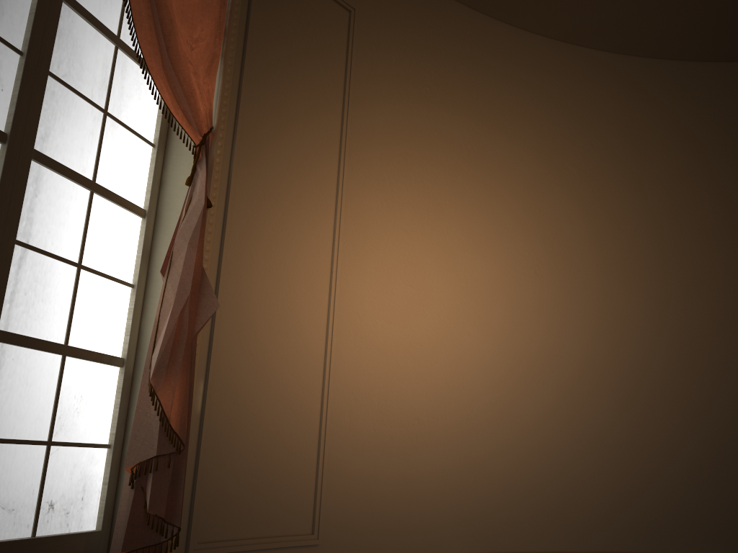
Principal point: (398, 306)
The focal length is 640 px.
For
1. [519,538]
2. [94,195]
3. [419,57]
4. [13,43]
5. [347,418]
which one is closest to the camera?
[13,43]

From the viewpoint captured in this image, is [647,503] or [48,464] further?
[647,503]

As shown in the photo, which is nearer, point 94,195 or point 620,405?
point 94,195

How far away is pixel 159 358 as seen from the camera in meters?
2.28

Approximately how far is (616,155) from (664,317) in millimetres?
1157

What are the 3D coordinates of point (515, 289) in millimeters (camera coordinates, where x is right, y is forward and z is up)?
(718, 3916, 99)

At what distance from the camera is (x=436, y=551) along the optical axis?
3.32 metres

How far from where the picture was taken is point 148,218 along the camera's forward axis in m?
2.64

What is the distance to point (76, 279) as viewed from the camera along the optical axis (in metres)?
2.30

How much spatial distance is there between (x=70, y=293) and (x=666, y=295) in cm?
350

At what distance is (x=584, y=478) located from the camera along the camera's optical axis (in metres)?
3.81

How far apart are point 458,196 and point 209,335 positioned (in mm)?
1868

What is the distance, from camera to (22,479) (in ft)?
6.78

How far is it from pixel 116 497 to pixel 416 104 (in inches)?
104

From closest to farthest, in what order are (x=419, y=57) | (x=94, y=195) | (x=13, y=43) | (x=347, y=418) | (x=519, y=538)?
(x=13, y=43) → (x=94, y=195) → (x=347, y=418) → (x=519, y=538) → (x=419, y=57)

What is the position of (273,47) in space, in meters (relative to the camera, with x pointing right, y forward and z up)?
(-0.60, 3.04, 1.23)

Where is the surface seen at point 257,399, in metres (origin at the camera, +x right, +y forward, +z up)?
(-0.60, 2.74, -0.40)

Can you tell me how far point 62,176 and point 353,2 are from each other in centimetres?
202

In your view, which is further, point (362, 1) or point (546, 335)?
point (546, 335)

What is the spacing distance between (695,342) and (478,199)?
66.8 inches

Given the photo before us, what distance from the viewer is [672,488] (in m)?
3.91

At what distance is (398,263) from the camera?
3.49 meters

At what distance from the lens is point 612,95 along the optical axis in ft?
14.7
